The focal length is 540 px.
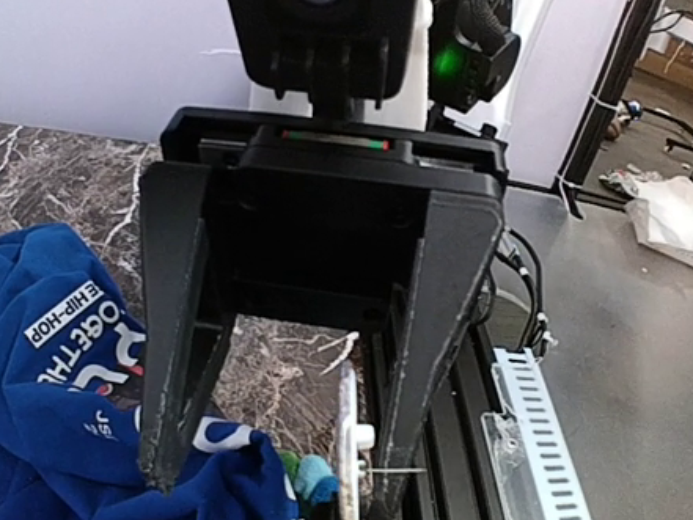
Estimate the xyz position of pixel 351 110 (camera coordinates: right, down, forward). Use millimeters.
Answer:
(2, -45, 159)

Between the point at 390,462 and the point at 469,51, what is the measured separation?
7.58 inches

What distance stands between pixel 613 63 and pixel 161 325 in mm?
685

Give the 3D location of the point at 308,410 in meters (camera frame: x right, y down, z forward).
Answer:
(-0.025, 0.104, 0.361)

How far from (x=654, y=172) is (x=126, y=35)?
3775 mm

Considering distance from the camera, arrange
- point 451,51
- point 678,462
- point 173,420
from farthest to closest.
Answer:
1. point 678,462
2. point 451,51
3. point 173,420

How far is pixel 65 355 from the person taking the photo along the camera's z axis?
0.28 metres

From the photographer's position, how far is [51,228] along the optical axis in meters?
0.37

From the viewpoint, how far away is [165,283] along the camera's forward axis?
0.12m

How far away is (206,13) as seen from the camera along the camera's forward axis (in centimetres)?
56.4

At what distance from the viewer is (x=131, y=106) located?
0.62 metres

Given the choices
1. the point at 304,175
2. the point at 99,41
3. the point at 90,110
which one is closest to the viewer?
the point at 304,175

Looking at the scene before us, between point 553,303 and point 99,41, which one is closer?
point 553,303

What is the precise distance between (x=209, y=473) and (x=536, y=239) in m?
0.54

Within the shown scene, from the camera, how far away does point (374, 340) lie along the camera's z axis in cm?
43.1

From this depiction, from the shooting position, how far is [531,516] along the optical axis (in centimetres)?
32.2

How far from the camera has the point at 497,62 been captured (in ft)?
0.79

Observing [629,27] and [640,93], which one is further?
[640,93]

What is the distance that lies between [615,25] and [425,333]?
65.4 centimetres

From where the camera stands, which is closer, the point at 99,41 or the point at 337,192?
the point at 337,192

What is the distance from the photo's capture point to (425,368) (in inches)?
4.65

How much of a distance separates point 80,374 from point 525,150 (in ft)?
2.04

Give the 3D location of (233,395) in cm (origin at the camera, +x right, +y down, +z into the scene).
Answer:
(-7.7, 9.3, 35.6)
